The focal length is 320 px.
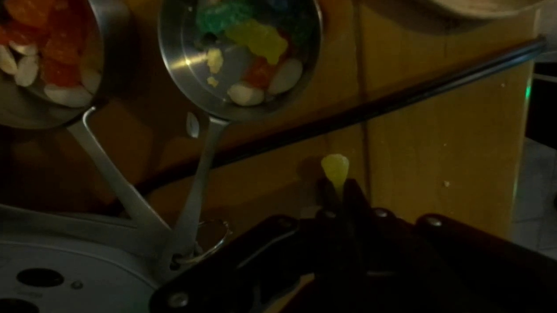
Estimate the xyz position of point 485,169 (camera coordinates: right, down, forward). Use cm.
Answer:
(10.9, 0.7, 17.1)

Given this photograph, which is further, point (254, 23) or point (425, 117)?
point (425, 117)

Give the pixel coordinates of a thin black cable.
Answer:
[305, 135]

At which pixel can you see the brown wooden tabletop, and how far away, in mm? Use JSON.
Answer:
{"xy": [437, 174], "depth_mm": 171}

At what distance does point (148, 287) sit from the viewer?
0.468ft

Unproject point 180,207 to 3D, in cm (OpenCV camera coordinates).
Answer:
(-5.3, 2.8, 17.7)

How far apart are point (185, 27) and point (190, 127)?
47mm

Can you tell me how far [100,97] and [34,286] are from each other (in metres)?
0.07

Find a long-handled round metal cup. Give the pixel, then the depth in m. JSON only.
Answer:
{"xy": [182, 64], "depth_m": 0.132}

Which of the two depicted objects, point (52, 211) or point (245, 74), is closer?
point (245, 74)

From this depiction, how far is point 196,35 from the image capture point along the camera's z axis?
0.457ft

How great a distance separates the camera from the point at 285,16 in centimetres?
12.7

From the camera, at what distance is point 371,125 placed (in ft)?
0.53

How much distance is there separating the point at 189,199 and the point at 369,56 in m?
0.10

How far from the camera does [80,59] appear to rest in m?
0.14

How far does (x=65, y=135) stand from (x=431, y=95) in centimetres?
17.2

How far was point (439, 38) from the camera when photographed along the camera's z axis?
14.6 centimetres

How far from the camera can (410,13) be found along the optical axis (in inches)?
5.59

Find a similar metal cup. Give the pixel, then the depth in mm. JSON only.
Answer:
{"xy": [112, 47], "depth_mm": 122}

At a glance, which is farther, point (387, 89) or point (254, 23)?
point (387, 89)

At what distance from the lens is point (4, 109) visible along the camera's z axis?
135mm
